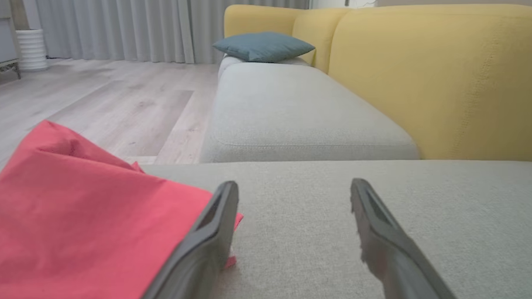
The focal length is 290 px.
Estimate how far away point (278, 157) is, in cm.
66.7
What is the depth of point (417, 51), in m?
0.83
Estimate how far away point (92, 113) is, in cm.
170.6
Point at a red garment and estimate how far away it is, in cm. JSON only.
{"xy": [49, 250], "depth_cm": 20.0}
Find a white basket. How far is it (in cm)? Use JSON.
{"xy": [33, 62], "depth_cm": 256.4}
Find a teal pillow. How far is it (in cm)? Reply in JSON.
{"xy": [267, 47], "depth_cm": 167.0}
